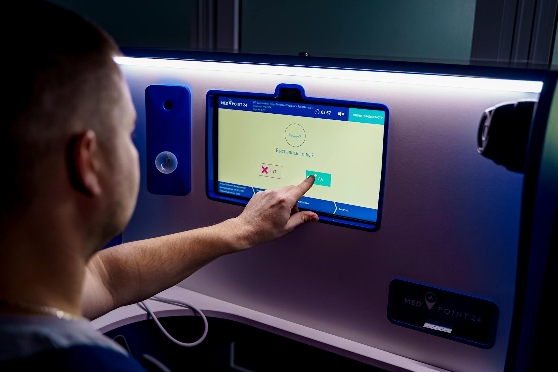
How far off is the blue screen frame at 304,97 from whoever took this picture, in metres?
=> 0.977 metres
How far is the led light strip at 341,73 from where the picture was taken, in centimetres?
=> 94.4 centimetres
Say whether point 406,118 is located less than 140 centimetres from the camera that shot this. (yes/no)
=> yes
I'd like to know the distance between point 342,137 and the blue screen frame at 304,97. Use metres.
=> 0.076 metres
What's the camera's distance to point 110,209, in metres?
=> 0.715 metres
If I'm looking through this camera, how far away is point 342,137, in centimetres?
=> 96.6 centimetres
